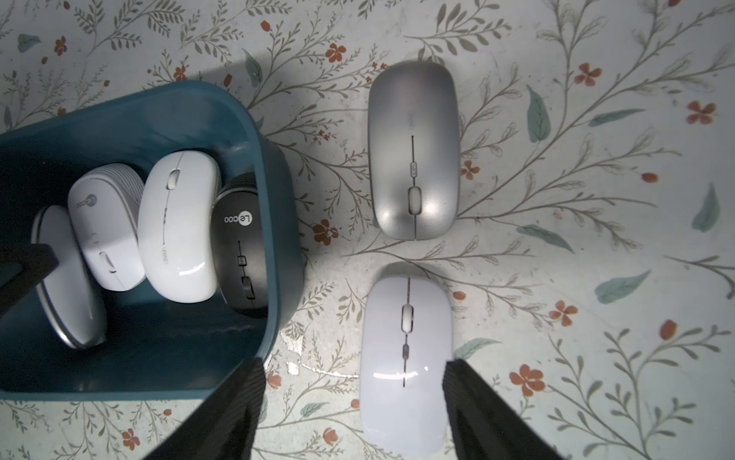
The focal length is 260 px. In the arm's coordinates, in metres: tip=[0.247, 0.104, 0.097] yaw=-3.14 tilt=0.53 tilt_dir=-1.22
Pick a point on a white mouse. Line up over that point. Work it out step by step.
White mouse: at (403, 358)
Going straight down, the gripper lands at: (380, 312)
Error right in the picture ≈ 0.016 m
Error up in the picture ≈ -0.024 m
Picture right, in the arm's axes = (cos(yaw), sin(yaw)) = (cos(-3.14), sin(-3.14)) = (-1.000, -0.002)
Picture up, in the arm's axes = (-sin(yaw), cos(yaw)) = (0.002, -1.000)
Move = error right · picture right + error up · picture up = 0.016 · (-1.000, -0.002) + (-0.024) · (0.002, -1.000) = (-0.016, 0.024) m
Goal = tip + move = (0.247, 0.104) + (-0.016, 0.024) = (0.231, 0.128) m
Distance to move = √((-0.016)² + 0.024²) = 0.029 m
Lined up before moving (within 0.02 m)? 0.029 ≥ 0.02, so no
